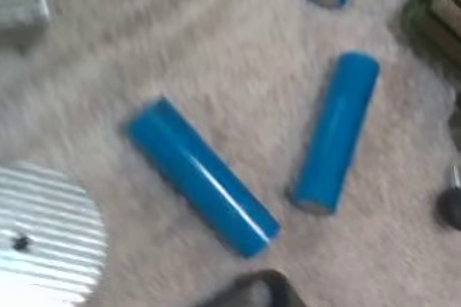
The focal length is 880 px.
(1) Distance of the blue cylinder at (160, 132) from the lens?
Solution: Approximately 30.2 centimeters.
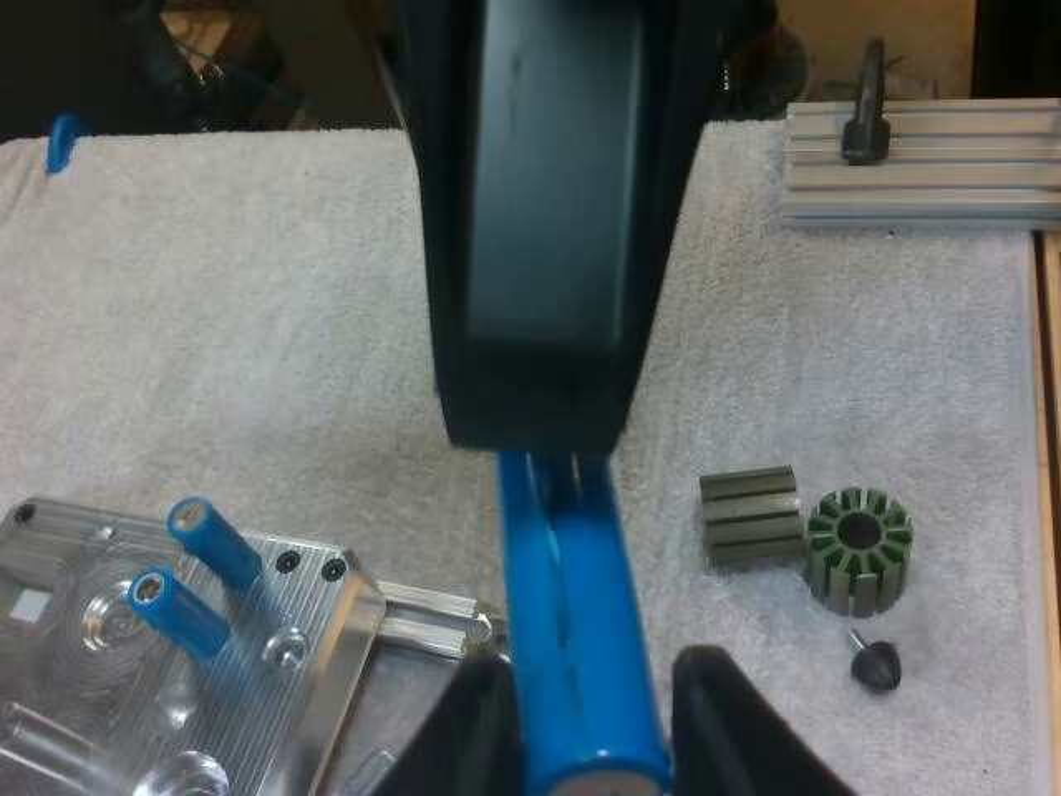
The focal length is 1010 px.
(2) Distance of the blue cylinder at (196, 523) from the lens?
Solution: Approximately 39.0 centimeters.
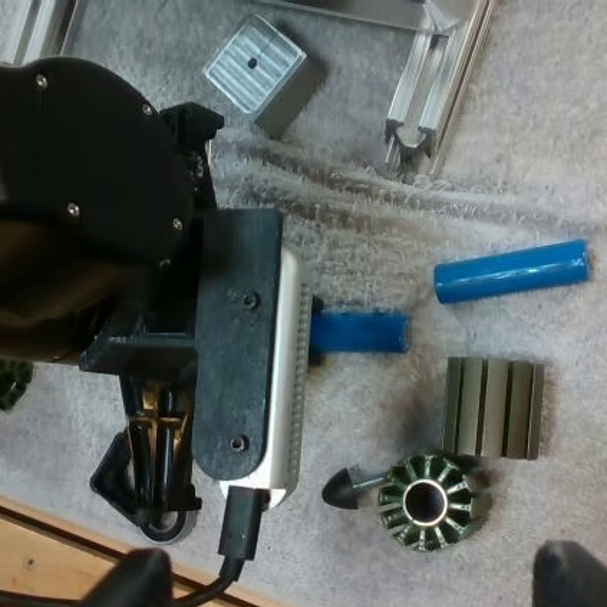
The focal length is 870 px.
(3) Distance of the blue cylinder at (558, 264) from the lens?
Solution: Approximately 36.6 centimeters.
